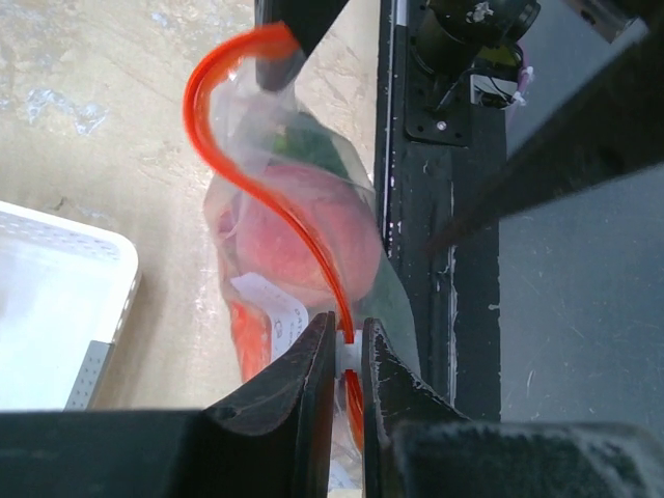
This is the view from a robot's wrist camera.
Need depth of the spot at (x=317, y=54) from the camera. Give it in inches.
~17.4 in
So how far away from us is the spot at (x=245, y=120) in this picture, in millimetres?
~158 mm
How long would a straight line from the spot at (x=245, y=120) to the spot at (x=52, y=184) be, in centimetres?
~28.6 cm
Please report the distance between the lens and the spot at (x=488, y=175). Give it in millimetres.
~437 mm
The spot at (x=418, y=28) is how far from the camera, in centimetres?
~45.4 cm
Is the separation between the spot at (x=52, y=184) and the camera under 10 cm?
nope
